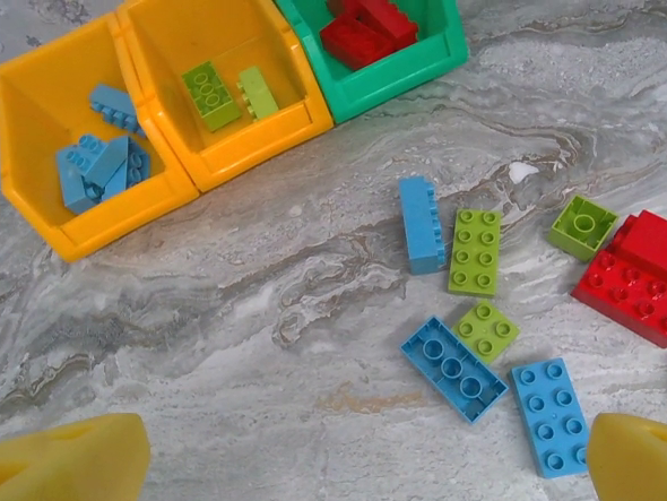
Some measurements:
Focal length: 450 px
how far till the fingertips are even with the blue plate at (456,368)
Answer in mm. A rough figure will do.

157 mm.

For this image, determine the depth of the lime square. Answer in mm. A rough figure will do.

282 mm.

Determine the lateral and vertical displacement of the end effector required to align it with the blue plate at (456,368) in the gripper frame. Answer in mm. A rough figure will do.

Right 58 mm, down 103 mm.

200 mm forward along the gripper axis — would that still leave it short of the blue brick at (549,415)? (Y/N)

N.

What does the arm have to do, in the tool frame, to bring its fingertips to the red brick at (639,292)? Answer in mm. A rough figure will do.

Right 171 mm, down 58 mm, forward 175 mm.

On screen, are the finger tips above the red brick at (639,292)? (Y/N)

N.

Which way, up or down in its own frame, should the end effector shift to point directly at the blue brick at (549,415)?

Down.

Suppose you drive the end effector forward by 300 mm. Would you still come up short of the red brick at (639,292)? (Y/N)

N.

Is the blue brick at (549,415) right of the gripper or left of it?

Right.

